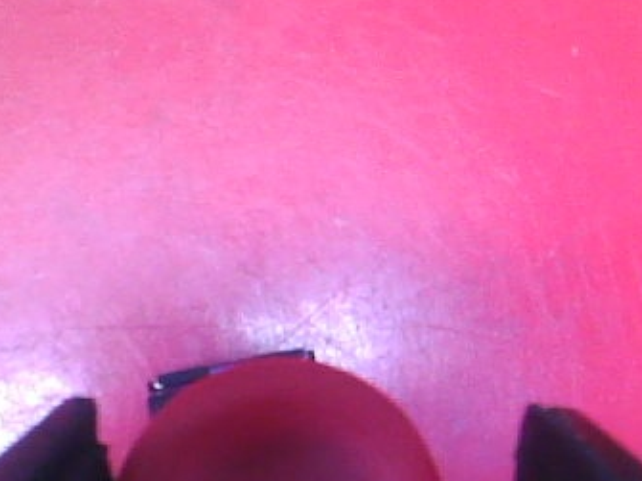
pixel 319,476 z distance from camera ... 104 millimetres
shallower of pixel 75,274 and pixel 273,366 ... Pixel 273,366
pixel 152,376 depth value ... 176 millimetres
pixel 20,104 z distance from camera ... 182 millimetres
